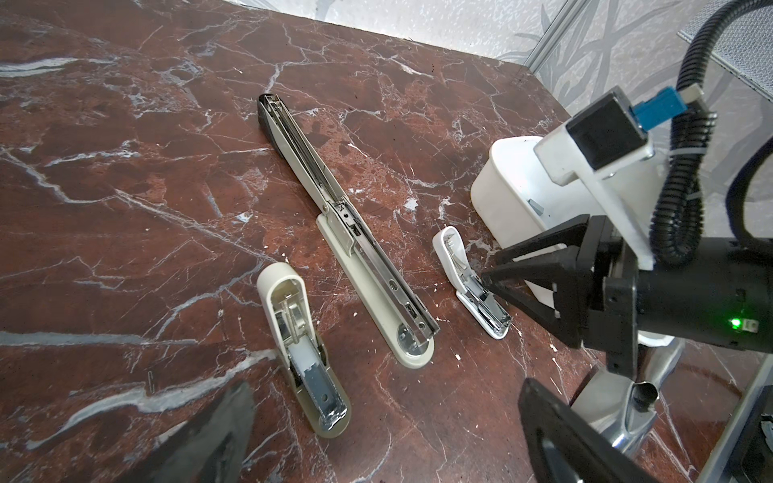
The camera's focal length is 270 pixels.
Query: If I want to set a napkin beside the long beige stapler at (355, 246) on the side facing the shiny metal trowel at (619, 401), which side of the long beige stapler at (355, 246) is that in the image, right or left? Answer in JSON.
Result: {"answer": "right"}
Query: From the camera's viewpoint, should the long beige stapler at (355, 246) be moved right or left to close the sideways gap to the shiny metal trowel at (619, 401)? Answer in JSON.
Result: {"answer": "right"}
